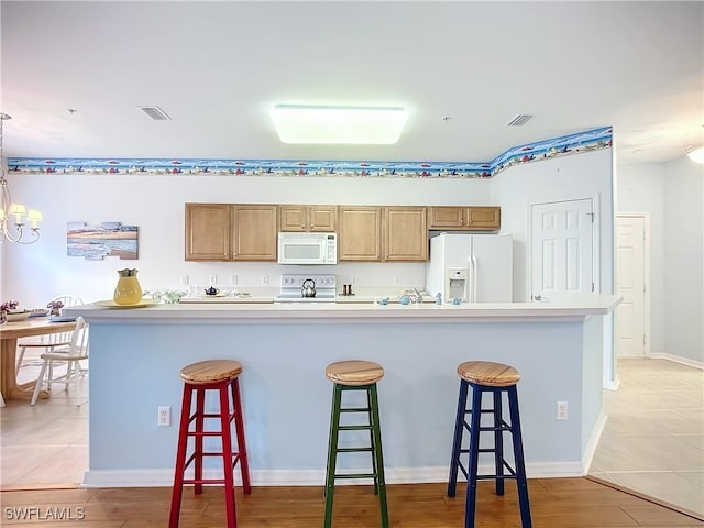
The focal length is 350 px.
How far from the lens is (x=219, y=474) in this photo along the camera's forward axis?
198 centimetres

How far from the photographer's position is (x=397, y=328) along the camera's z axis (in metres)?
2.02

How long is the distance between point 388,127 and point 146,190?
11.1 ft

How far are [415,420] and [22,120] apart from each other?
4.42 metres

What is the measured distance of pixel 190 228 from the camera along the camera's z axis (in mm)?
4352

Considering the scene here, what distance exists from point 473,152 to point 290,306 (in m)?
3.39

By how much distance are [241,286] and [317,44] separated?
10.7ft

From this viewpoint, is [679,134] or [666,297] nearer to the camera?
[679,134]

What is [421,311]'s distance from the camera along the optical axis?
192cm

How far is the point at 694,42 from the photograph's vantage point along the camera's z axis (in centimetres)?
217

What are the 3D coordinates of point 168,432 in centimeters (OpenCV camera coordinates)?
(-105, 97, 197)

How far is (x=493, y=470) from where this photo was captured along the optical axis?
202 cm

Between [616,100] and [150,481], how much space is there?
4387mm

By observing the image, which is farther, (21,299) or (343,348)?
(21,299)

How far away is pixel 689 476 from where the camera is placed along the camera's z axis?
212 centimetres

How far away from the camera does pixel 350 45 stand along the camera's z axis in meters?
2.16

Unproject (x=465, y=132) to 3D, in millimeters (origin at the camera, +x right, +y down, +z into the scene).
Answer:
(1190, -1374, 3611)

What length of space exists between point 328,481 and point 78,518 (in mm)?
1306

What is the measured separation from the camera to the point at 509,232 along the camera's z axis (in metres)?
4.38

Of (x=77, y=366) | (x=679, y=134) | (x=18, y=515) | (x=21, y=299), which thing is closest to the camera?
(x=18, y=515)

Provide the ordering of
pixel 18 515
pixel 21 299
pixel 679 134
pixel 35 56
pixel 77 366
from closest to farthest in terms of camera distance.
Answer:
pixel 18 515 < pixel 35 56 < pixel 77 366 < pixel 679 134 < pixel 21 299

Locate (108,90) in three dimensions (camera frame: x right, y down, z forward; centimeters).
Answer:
(-193, -137, 273)

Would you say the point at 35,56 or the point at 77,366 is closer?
the point at 35,56
